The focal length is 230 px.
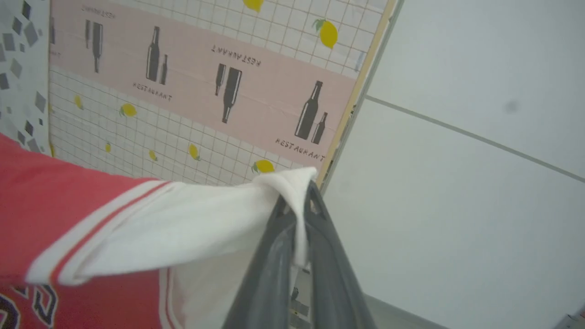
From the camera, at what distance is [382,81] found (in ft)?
2.666

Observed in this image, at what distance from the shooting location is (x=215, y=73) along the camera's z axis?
0.747 m

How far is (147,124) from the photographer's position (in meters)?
0.863

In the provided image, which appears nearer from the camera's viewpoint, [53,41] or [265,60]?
[265,60]

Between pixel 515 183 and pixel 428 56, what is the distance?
558mm

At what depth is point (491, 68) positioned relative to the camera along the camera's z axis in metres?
0.728

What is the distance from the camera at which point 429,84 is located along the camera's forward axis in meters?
0.781

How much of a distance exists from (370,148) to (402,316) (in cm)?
81.3

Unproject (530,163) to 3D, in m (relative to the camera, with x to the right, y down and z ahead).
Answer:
(0.838, -0.001, 0.767)

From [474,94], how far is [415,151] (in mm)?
266

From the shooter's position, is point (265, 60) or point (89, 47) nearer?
point (265, 60)

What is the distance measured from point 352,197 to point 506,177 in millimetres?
554

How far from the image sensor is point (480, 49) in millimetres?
721

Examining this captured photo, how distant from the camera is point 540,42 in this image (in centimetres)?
67.8

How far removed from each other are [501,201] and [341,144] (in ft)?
2.060

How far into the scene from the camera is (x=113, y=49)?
0.811 meters

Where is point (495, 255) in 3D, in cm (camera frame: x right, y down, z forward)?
(80.2, 36.6, 86.9)

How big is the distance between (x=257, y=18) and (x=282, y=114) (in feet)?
0.972

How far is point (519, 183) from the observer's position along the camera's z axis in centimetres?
79.0

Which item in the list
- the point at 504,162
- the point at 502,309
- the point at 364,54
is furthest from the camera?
the point at 502,309

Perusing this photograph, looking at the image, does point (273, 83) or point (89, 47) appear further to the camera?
point (89, 47)

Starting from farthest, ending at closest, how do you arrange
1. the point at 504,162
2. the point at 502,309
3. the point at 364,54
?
the point at 502,309 > the point at 504,162 > the point at 364,54

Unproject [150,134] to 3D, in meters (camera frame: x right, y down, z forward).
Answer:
(-0.559, -0.115, 0.869)
